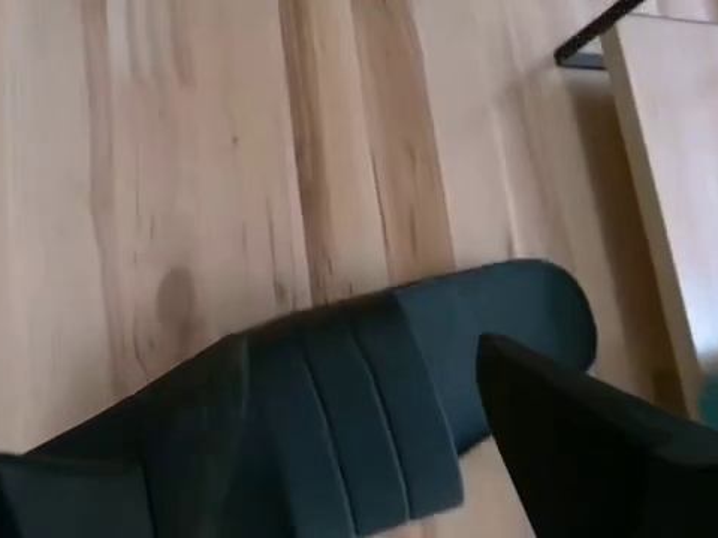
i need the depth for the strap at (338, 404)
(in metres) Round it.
around 0.19m
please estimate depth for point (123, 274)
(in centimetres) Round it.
around 21cm
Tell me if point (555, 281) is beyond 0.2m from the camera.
yes
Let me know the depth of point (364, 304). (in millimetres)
around 211mm
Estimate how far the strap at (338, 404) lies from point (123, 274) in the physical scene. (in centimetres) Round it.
around 11cm
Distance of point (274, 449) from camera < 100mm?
no
